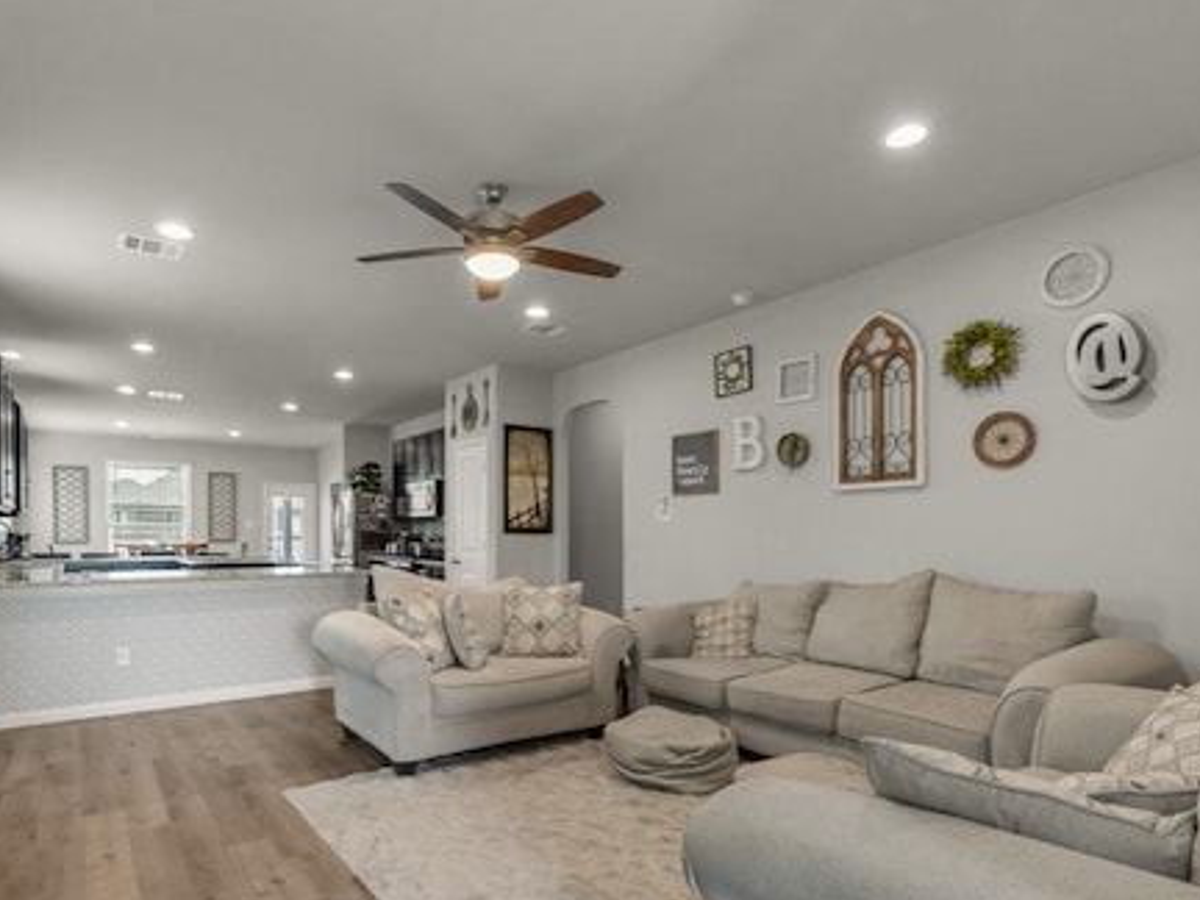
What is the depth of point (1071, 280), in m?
3.130
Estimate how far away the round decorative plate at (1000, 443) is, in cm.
337.5
